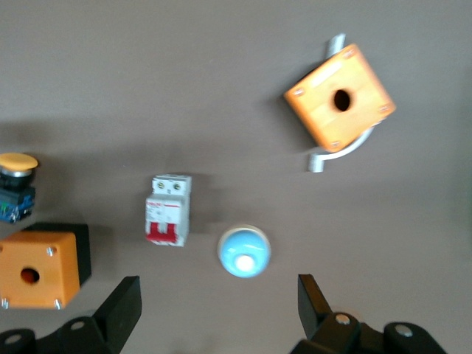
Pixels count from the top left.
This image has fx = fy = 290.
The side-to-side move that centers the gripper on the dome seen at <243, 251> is 2 centimetres right.
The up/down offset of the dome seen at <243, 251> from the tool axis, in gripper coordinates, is 4 centimetres down.
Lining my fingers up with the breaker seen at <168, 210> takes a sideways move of 6 centimetres left.
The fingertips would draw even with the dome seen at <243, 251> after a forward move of 16 centimetres.
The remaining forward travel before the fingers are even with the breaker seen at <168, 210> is 13 centimetres.
